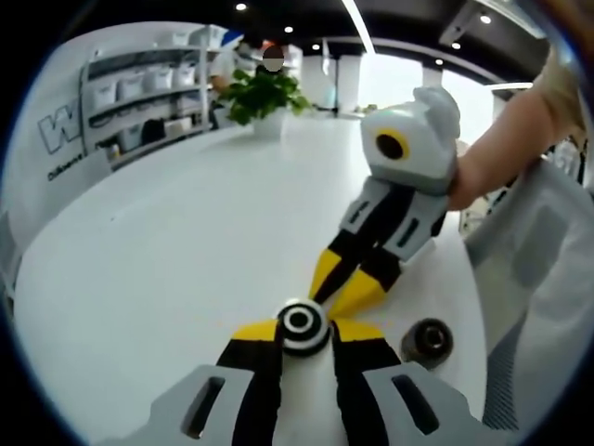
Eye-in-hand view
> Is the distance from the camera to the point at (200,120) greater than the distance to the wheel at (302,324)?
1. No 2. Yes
2
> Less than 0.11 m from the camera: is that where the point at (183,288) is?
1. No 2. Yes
1
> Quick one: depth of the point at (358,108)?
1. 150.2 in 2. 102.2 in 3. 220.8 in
1
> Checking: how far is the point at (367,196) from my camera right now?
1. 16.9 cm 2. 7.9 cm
1
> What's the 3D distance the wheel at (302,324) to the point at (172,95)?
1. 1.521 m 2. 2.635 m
2
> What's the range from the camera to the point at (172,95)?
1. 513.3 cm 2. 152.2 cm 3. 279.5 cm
2
